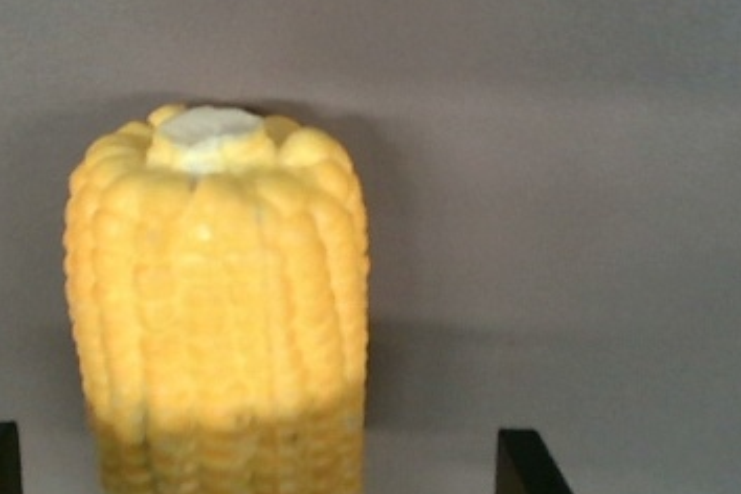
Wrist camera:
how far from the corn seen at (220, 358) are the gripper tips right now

55 millimeters

